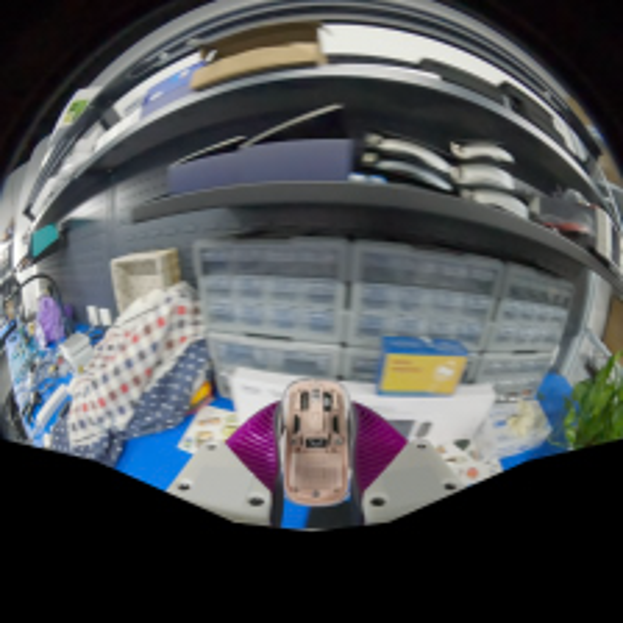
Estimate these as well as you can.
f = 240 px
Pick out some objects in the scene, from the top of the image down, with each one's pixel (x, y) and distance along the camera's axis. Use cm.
purple object: [304, 159], 26.7 cm
beige woven basket: [134, 273], 64.5 cm
blue and yellow box: [410, 365], 36.4 cm
checkered cloth: [143, 376], 40.8 cm
white box: [454, 418], 39.5 cm

